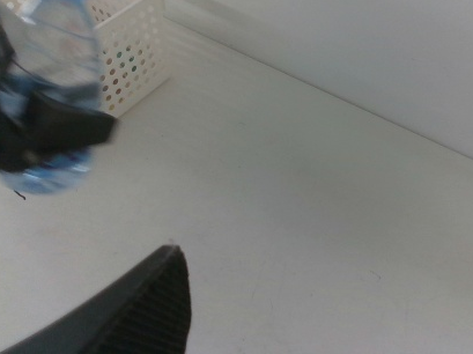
What tool-frame translation puts the tip on the bottle located at (60,65)? Report lengths in millimeters. Answer in JSON. Count left and up and forward as positive. -> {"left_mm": 171, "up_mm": 7, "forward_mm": 227}
